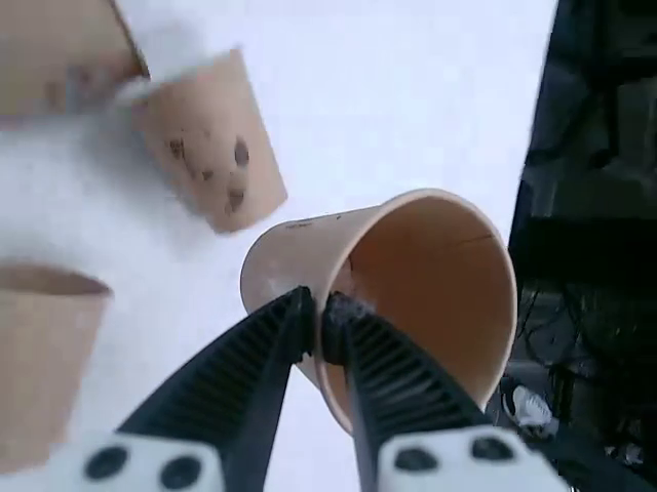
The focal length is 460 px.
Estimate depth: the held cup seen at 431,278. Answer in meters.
0.201 meters.
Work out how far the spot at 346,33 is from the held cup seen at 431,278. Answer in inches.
~8.9 inches
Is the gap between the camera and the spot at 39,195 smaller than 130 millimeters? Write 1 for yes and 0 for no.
0
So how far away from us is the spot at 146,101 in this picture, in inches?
Close to 9.0 inches.
